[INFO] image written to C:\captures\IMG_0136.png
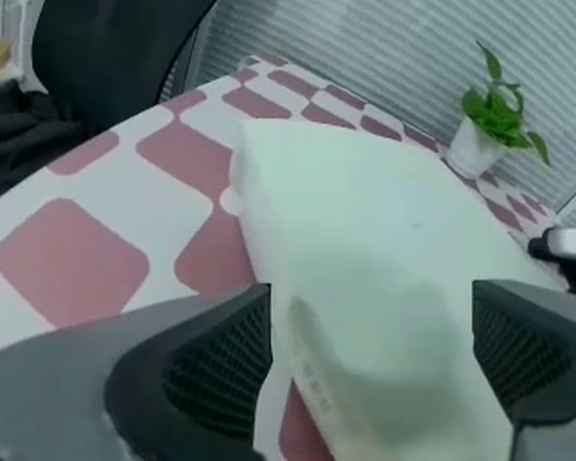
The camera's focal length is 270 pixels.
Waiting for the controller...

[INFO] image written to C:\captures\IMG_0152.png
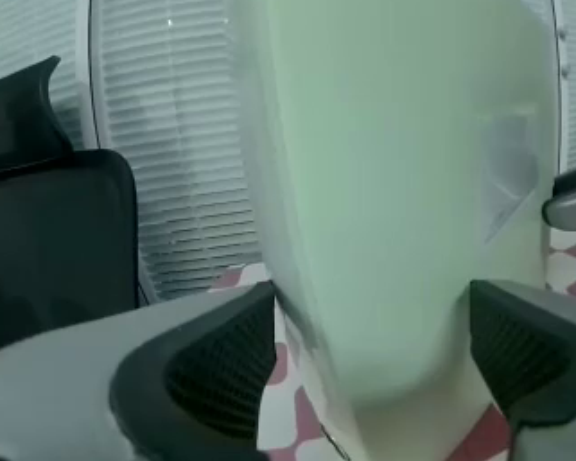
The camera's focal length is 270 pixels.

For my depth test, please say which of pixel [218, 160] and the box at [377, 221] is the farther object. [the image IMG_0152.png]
pixel [218, 160]
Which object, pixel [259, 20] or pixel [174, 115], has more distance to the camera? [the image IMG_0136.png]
pixel [259, 20]
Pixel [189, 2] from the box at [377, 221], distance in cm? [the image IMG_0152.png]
57.4
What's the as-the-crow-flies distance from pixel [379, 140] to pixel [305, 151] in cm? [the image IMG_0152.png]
1.8
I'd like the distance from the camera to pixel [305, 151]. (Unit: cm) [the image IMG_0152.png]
5.4
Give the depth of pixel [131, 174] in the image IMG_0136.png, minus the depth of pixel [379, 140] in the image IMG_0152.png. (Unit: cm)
14.8
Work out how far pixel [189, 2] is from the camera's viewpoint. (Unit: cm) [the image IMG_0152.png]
40.5
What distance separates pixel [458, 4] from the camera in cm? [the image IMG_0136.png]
32.7
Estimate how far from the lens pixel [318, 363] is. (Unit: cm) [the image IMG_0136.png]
11.7
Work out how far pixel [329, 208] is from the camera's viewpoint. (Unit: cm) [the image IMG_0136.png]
16.7
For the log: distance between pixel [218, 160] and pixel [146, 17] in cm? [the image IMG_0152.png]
31.3
